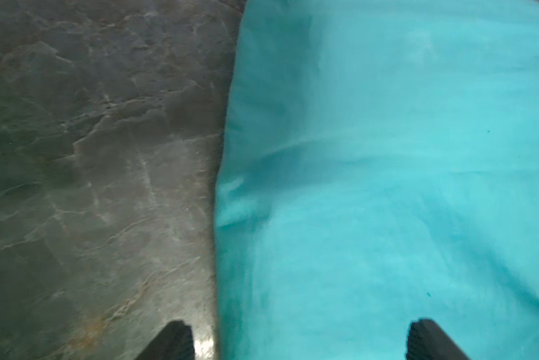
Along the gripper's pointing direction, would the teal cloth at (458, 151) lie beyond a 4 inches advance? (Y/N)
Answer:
N.
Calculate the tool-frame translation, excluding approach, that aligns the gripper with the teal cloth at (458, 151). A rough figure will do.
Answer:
Move 7 centimeters right and 3 centimeters up.
